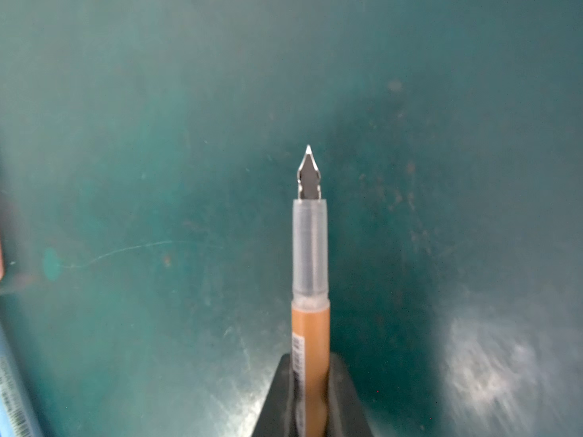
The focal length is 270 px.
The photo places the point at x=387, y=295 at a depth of 9.2 cm.
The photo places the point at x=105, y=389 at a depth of 12.9 cm.
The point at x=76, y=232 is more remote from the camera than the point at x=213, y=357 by 2.2 cm.
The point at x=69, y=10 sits 13.6 cm from the camera.
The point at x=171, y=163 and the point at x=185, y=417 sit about 10.0 cm from each other.
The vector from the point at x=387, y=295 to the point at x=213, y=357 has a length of 7.4 cm.
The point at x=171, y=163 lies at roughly 11.9 cm from the camera.
